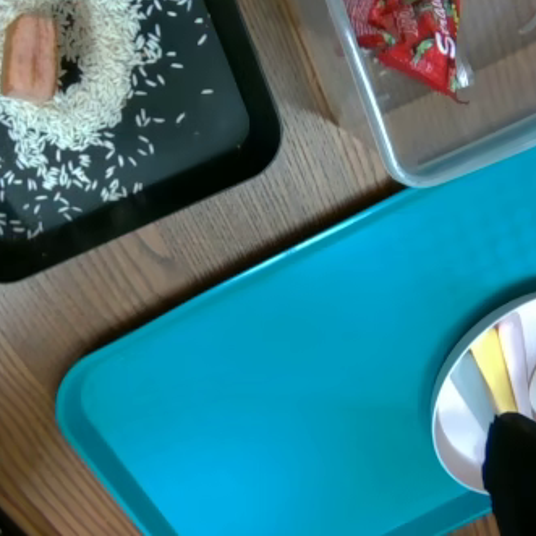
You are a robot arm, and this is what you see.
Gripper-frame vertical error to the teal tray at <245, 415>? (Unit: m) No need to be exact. down: 0.21 metres
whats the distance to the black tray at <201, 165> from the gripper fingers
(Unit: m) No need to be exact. 0.24 metres
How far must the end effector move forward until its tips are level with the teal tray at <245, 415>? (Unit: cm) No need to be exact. 22 centimetres
